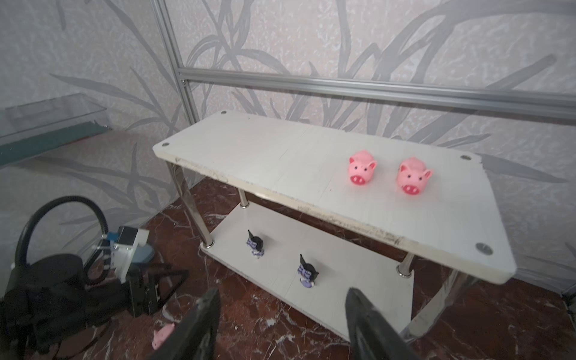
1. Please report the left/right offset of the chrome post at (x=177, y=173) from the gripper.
20.6 cm left
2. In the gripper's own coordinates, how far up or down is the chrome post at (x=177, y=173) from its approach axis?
8.5 cm down
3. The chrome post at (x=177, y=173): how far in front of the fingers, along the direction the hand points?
31.8 cm
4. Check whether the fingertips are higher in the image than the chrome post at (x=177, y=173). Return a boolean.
False
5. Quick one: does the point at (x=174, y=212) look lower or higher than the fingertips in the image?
Higher
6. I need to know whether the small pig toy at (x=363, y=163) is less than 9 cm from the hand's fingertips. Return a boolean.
False
